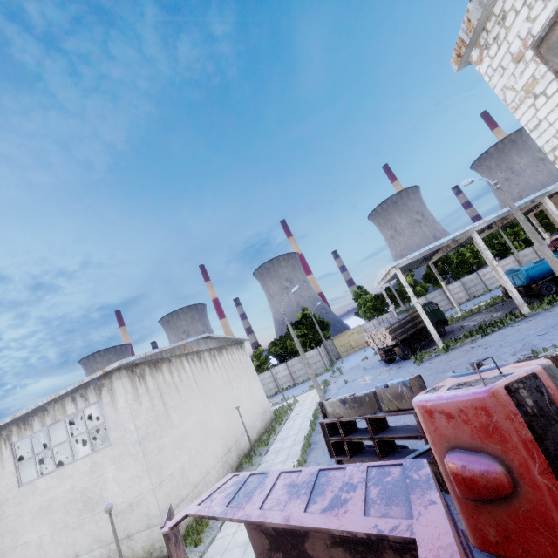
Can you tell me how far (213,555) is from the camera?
10070 mm

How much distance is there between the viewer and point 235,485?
6531mm

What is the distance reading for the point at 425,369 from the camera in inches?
800

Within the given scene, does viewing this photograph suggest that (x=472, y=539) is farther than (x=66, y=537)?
No

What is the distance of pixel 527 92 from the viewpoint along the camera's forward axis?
740 cm

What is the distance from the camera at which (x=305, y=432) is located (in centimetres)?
1712

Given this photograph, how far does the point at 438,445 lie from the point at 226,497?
468cm

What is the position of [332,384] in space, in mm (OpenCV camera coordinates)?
(5922, 11603, 30812)

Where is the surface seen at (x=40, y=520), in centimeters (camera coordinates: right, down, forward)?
(-1092, 1108, 1277)

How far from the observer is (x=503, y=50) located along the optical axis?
24.4 feet

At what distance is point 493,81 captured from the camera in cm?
818

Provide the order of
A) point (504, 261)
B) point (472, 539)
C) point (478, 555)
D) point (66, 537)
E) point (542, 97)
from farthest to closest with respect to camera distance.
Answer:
point (504, 261), point (66, 537), point (542, 97), point (478, 555), point (472, 539)

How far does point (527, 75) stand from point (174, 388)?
19.0 meters

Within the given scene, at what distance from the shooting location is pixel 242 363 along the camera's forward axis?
2605cm

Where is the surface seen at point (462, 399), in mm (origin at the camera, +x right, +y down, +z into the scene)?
(3579, 2355, 5441)

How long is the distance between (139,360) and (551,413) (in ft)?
50.7

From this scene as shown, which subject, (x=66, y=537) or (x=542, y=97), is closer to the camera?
(x=542, y=97)

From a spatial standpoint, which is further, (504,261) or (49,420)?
(504,261)

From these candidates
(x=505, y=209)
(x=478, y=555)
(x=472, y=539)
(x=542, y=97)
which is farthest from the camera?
(x=505, y=209)

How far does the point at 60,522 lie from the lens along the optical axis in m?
12.5

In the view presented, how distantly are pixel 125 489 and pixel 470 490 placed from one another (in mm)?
13313

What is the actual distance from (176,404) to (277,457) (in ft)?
22.4

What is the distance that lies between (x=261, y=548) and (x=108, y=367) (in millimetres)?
9666
